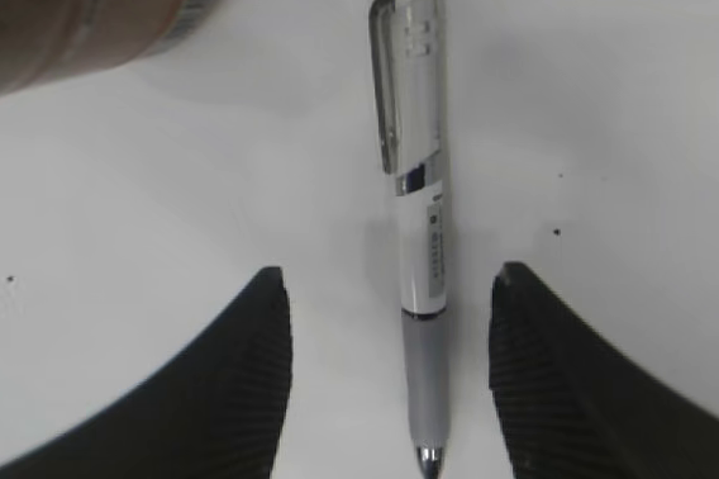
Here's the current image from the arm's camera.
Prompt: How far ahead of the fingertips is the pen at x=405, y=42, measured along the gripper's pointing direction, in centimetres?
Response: 3.7 centimetres.

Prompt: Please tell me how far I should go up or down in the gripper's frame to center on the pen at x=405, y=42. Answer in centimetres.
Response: 3.8 centimetres up.

